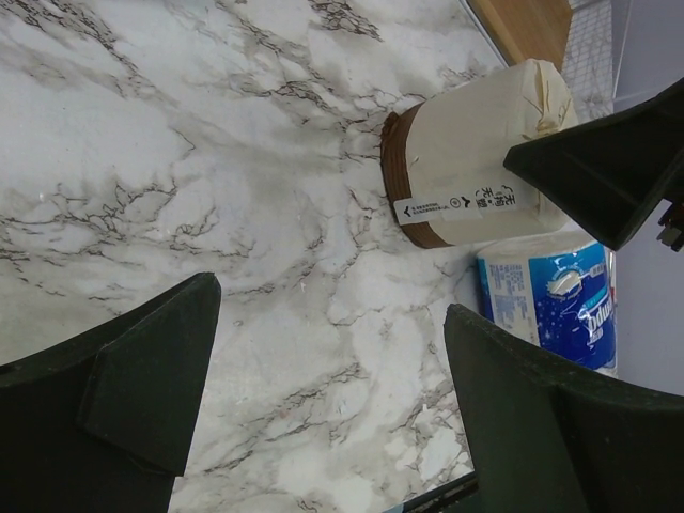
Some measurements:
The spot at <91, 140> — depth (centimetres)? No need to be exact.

about 20 centimetres

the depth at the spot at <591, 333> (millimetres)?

about 347 millimetres

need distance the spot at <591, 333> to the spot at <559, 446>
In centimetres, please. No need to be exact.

about 33 centimetres

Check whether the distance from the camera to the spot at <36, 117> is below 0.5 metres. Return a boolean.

true

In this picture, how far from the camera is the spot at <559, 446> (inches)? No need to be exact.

about 3 inches

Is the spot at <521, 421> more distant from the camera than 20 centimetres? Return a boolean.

false

